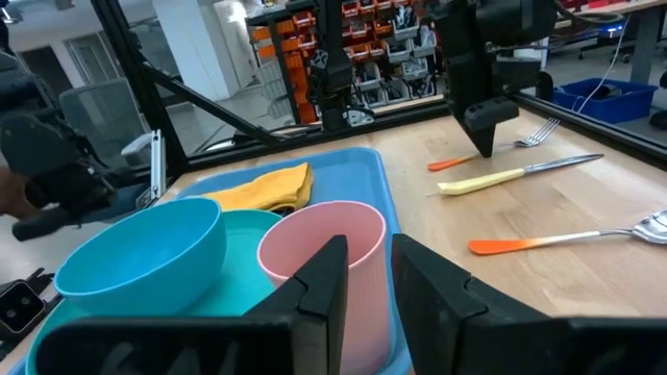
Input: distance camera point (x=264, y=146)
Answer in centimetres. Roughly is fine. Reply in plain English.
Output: Measured from the camera, point (x=264, y=146) is 72 cm away.
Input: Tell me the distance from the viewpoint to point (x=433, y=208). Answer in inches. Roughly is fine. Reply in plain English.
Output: The camera sees point (x=433, y=208) at a depth of 16 in.
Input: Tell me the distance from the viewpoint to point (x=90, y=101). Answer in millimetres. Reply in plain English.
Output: From the lens, point (x=90, y=101) is about 1940 mm away.
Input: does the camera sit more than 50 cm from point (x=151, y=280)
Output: no
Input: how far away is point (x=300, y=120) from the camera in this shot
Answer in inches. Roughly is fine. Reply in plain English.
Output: The camera is separated from point (x=300, y=120) by 107 in.
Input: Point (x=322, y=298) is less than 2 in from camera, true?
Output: no
